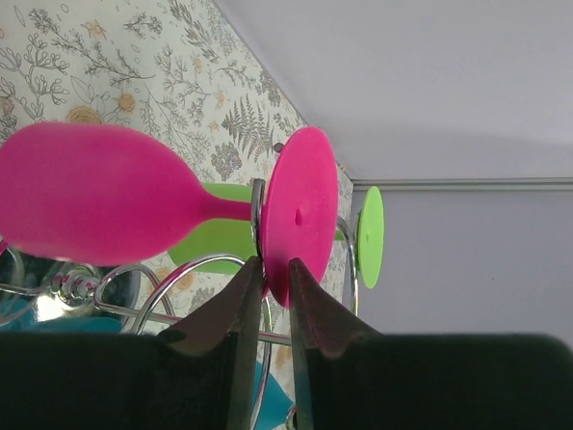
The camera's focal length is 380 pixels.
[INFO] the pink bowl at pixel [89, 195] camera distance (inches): 5.1
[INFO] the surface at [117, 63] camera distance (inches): 14.1
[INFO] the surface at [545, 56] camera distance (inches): 21.1
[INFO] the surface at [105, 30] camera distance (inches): 13.6
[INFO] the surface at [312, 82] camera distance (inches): 26.8
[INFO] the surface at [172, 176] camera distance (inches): 5.7
